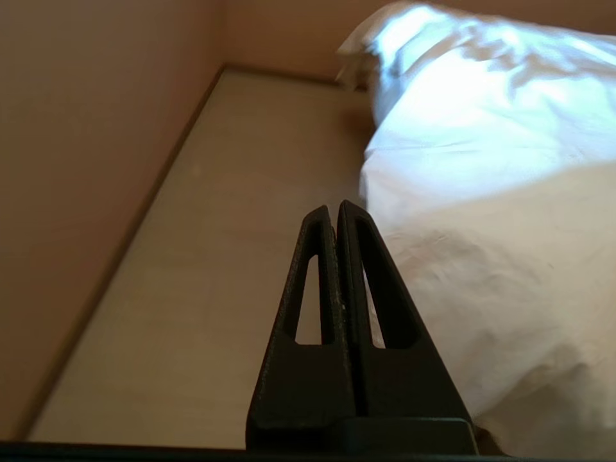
[request] What's the depth of the point at (x=153, y=371) in this frame? Give it in centimeters. Just the number.
[reply] 90.4
[request] How far back from the lens is the point at (x=287, y=162)? Give it in centimeters. Just the number.
[reply] 159.2
[request] between the point at (x=33, y=419) and the point at (x=288, y=59) which is further from camera
[reply] point at (x=288, y=59)
[request] Could you check which is nearer to the camera, the point at (x=118, y=333) or the point at (x=474, y=133)?
[reply] point at (x=474, y=133)
[request] What is the distance between the camera and the point at (x=60, y=348)? Give it in centimeters. Just the number.
[reply] 83.3
[request] how far is the point at (x=60, y=348) from the point at (x=287, y=162) in real life
Give it in centimeters. Just the number.
[reply] 100.4
[request] Can you measure the point at (x=153, y=371) to the point at (x=288, y=59)? Give it in centimeters. Just the number.
[reply] 190.6
